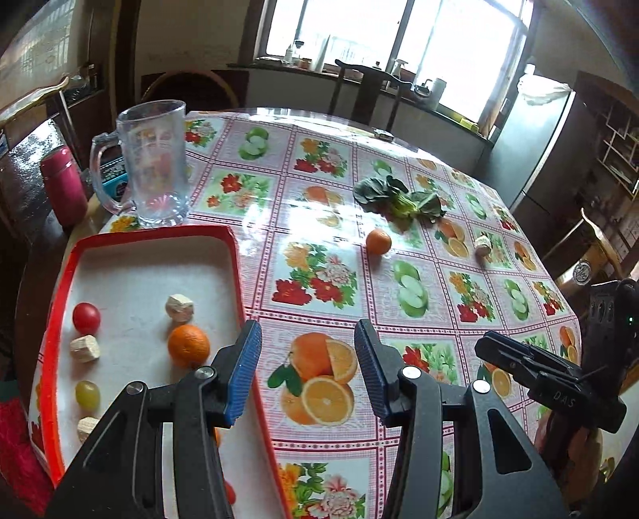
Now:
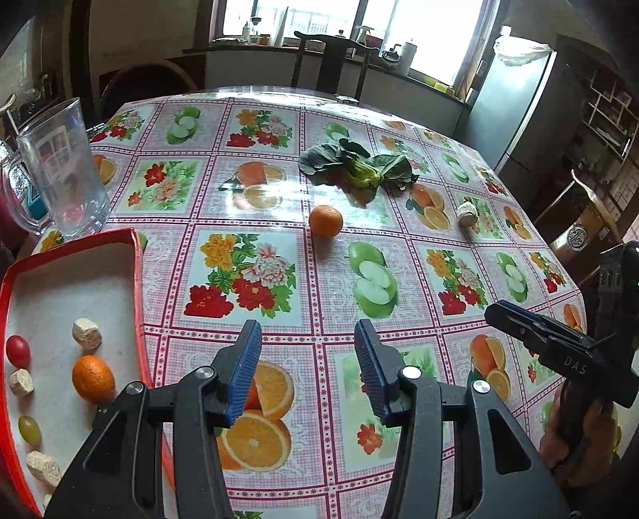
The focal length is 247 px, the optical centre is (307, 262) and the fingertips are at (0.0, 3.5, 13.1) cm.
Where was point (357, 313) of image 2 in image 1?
[400, 312]
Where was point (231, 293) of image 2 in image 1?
[310, 288]
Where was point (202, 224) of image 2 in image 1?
[280, 232]
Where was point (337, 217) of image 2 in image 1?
[388, 240]
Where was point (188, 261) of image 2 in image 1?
[272, 260]
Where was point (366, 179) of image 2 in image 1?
[407, 211]
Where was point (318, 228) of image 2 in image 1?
[373, 247]
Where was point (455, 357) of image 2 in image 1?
[468, 353]
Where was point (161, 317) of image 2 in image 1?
[252, 301]
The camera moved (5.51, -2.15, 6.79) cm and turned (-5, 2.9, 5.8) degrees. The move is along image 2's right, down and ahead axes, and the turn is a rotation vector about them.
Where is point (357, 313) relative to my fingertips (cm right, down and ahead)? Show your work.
In image 1: (400, 312)
Lens distortion: small
Corrected for the turn = (400, 312) rotated by (5, -2.9, -5.8) degrees = (388, 281)
Disparity in y = 281 − 313 = -32 px
Pixels from centre = 281 − 262 = 19 px
Depth = (focal length × move down − pixels from centre × move ahead) / disparity = (247 × (-2.15) − 19 × 6.79) / (-32) = (-531.05 − 129.01) / (-32) = -660.06 / (-32) = 20.6 cm
Right of the camera ≈ 4.3 cm
Down from the camera ≈ 4.5 cm
From the fingertips = (right, down, depth) − fingertips = (4.3, 4.5, 20.6) − (0.0, 3.5, 13.1) = (4.3, 1.0, 7.5) cm
Would the fingertips close on that exact spot? no
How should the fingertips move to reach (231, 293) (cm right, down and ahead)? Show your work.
In image 1: (310, 288)
Lens distortion: small
Corrected for the turn = (310, 288) rotated by (5, -2.9, -5.8) degrees = (299, 267)
Disparity in x = 299 − 231 = 68 px
Pixels from centre = 299 − 307 = -8 px
Depth = (focal length × move right − pixels from centre × move ahead) / disparity = (247 × 5.51 − (-8) × 6.79) / 68 = (1360.97 − (-54.32)) / 68 = 1415.29 / 68 = 20.8 cm
Right of the camera ≈ -6.6 cm
Down from the camera ≈ 2.7 cm
From the fingertips = (right, down, depth) − fingertips = (-6.6, 2.7, 20.8) − (0.0, 3.5, 13.1) = (-6.6, -0.8, 7.7) cm
Would the fingertips close on that exact spot? no
